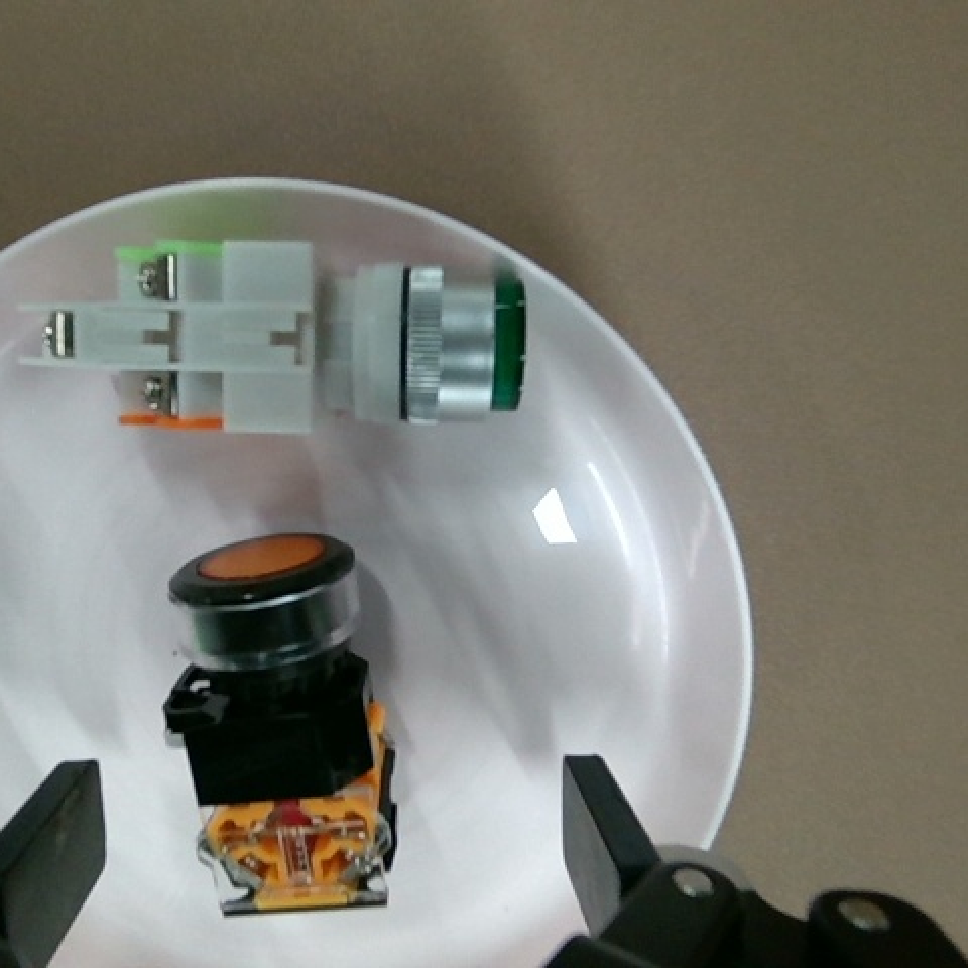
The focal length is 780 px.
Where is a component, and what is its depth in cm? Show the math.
Location: (214, 337)
Edge pixels: (44, 330), (524, 344)
Span in pixels = √((524 - 44)² + (344 - 330)²) = 480 px
True span ≈ 7.8 cm
Distance from the camera = focal length × true span / span in pixels = 780 × 7.8 / 480 = 12.7 cm
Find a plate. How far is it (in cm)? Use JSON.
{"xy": [555, 593], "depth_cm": 15.9}
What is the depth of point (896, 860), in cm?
16.6
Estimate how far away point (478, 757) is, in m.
0.167
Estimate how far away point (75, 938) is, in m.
0.175
